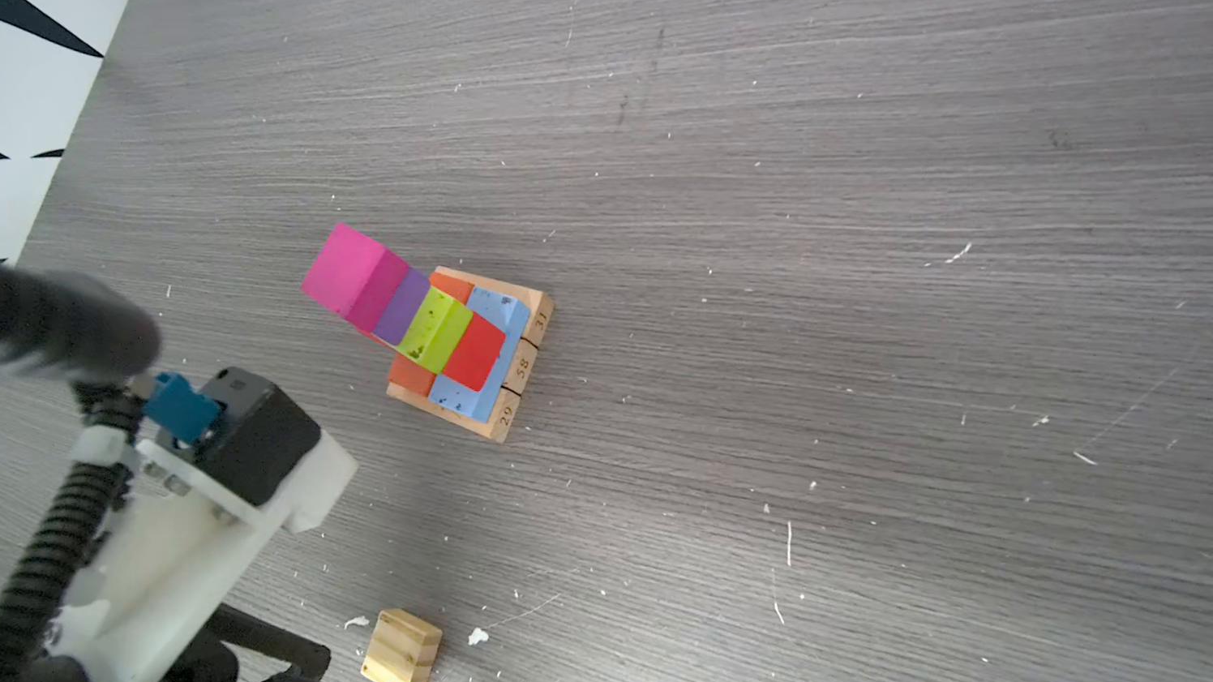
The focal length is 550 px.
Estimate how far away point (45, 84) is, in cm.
56.1
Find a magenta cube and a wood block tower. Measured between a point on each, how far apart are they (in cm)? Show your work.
Magenta cube: pixel (355, 274), depth ~ 20.6 cm
Wood block tower: pixel (463, 328), depth ~ 23.6 cm
Gap in the image plane ~ 3.5 cm
Depth gap = 23.6 - 20.6 = 3.0 cm
Straight-line distance = sqrt(gap in the image plane**2 + depth gap**2) = sqrt(3.5**2 + 3.0**2) = 4.6 cm
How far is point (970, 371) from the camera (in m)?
0.220
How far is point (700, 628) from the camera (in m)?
0.231
